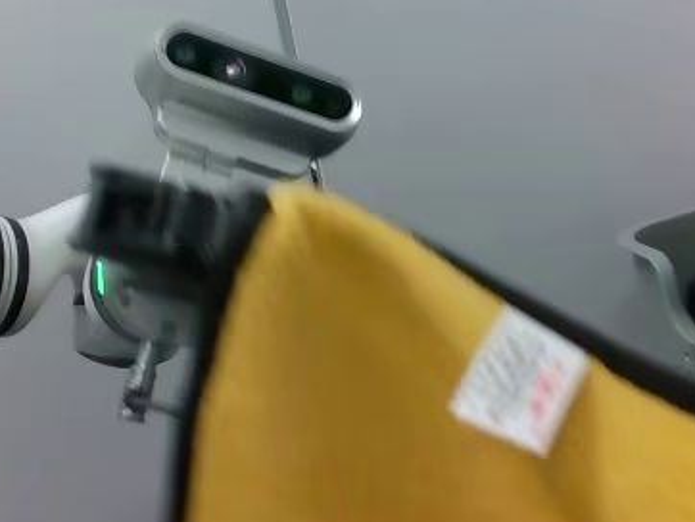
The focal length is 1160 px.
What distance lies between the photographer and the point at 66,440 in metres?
0.781

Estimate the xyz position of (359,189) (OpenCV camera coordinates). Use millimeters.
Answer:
(8, -47, 764)

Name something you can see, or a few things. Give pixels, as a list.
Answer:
- white tag (521, 380)

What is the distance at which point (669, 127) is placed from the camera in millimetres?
782

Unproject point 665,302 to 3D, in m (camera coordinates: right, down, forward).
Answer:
(0.164, 0.021, 0.604)

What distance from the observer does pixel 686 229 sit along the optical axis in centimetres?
64.9

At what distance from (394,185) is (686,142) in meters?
0.201

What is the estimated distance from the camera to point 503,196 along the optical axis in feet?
2.548

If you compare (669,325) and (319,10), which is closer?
(669,325)

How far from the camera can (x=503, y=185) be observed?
775 mm

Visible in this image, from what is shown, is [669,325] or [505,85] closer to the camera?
[669,325]

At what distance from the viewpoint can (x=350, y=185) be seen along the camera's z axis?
0.763 m

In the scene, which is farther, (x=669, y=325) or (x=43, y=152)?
(x=43, y=152)

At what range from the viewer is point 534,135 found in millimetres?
771

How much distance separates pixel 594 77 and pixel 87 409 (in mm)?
401

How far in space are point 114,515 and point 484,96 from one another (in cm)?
37.3

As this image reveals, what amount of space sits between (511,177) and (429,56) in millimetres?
99

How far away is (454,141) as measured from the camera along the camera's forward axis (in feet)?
2.510
